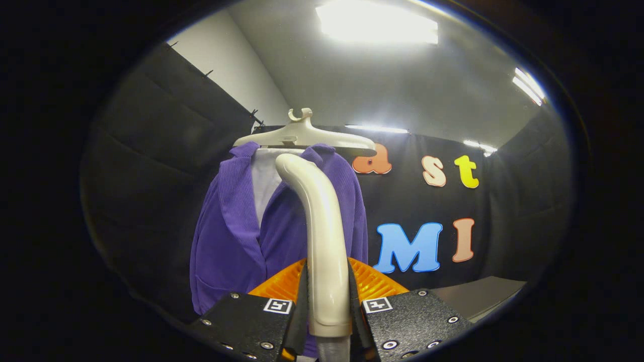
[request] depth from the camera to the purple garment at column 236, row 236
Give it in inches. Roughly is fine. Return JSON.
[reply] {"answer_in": 9}
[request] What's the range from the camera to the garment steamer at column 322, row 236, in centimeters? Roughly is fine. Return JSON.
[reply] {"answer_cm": 12}
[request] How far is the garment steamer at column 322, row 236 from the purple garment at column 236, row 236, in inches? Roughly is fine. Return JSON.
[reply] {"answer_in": 8}
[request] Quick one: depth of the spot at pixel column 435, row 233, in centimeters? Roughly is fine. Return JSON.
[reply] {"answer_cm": 69}
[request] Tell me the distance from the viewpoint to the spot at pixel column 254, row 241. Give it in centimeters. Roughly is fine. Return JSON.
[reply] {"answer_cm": 25}
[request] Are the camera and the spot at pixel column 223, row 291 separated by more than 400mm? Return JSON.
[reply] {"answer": false}
